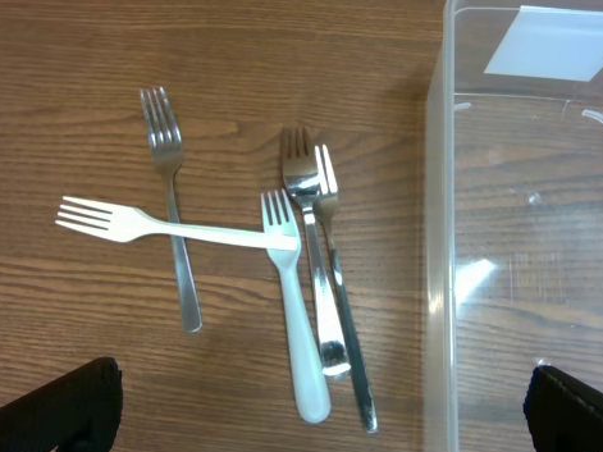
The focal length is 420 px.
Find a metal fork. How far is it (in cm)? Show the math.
Location: (301, 174)
Opposite edges: (293, 130), (334, 377)
Size in pixels = sqrt((334 - 293)^2 + (377 - 130)^2) = 250 px
Physical size ≈ 18.7 cm
Distance from the camera = focal length * physical size / size in pixels = 420 * 18.7 / 250 = 31.4 cm
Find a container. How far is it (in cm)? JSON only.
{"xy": [579, 123], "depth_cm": 32.9}
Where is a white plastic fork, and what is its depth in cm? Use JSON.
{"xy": [118, 223], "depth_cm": 30.5}
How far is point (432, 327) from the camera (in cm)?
29.0
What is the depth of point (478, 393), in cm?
28.1
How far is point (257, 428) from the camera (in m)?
0.276
